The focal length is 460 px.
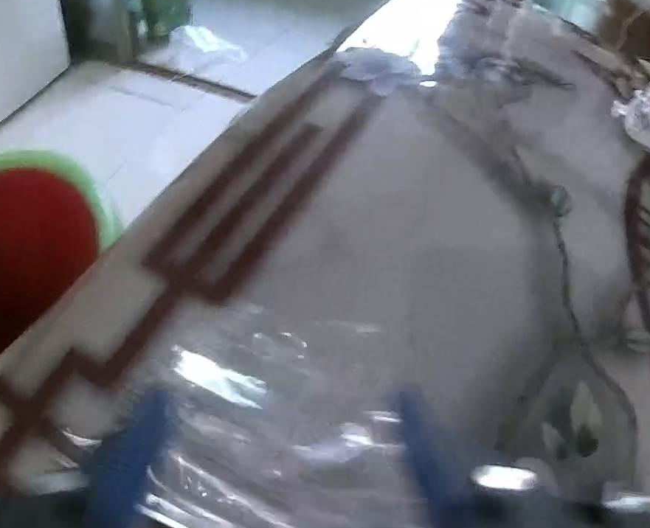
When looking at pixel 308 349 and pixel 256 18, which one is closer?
pixel 308 349

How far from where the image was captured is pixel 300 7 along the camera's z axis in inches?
79.72

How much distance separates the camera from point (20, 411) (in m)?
0.132

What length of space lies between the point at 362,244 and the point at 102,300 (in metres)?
0.114

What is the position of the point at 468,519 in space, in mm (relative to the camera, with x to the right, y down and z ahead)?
(28, 47, 71)

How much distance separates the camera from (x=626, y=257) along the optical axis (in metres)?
0.235

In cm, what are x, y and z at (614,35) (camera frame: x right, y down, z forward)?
(71.5, -55.2, 83.0)

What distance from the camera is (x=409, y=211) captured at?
220 mm

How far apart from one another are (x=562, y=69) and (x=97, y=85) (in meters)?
1.576

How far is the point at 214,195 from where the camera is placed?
0.205 meters

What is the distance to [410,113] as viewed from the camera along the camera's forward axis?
27.1cm

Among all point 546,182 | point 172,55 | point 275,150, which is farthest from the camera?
point 172,55

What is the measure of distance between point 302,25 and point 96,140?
1.142 m

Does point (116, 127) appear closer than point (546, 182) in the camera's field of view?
No

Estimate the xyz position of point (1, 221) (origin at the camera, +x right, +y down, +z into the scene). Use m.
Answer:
(-0.281, -0.040, 0.323)

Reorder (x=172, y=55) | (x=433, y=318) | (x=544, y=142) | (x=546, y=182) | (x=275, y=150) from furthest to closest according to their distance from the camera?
(x=172, y=55) > (x=544, y=142) > (x=546, y=182) > (x=275, y=150) > (x=433, y=318)

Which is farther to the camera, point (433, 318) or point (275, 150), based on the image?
point (275, 150)

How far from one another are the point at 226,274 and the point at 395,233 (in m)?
0.080

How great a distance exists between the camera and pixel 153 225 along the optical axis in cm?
19.0

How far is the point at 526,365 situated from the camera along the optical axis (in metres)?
0.180

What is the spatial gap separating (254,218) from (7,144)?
4.893ft

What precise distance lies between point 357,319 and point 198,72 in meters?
1.619

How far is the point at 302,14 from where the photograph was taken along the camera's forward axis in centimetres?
197.7
